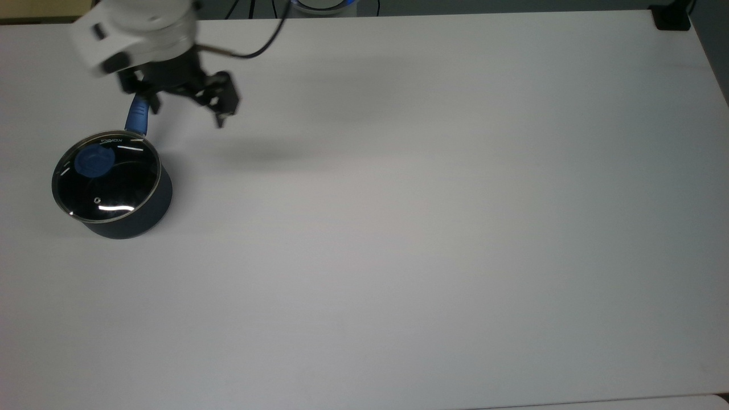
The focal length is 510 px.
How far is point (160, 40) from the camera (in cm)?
52.4
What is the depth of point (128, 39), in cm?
51.4
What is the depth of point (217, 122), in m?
0.709
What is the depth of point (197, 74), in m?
0.617
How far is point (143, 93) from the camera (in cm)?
67.0
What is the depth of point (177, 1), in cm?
50.7
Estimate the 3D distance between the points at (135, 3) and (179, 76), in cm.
12.2
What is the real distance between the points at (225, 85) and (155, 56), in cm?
10.3
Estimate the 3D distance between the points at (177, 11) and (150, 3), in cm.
3.2
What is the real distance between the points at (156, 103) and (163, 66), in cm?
15.6
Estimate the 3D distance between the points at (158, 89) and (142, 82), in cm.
4.8
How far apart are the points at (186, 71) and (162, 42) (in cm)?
6.7
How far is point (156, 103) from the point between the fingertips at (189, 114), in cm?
4.5
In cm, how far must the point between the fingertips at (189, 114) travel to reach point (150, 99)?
5.7
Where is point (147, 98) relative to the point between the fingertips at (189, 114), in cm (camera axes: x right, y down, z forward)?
-4.3, -1.3, -4.3
